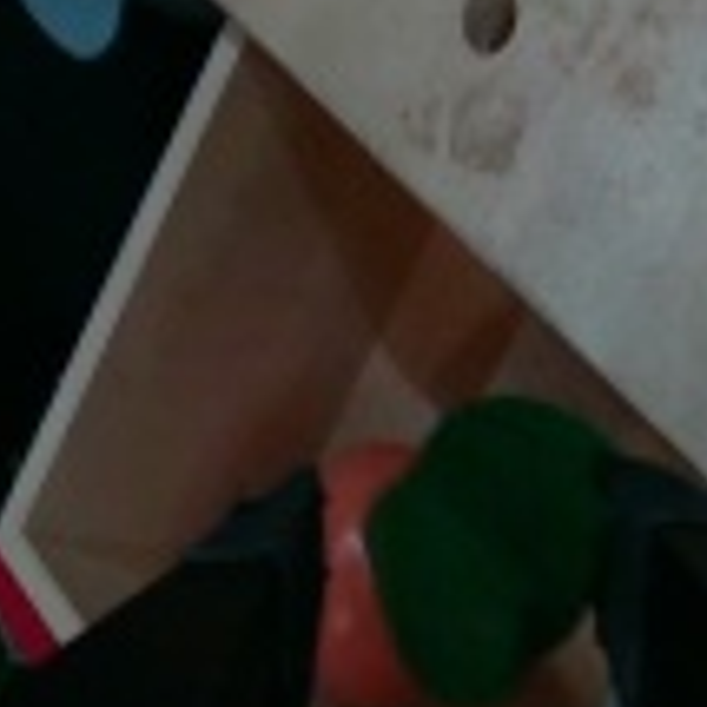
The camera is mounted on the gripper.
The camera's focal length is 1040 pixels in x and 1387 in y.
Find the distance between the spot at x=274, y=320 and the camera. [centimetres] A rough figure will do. Around 23 cm
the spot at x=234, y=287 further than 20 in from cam Nope
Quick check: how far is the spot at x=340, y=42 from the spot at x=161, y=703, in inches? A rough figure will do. Around 4 in
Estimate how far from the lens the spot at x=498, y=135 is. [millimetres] Around 152 mm
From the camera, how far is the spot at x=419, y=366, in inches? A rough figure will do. Around 10 in
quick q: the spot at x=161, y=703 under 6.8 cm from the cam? Nope
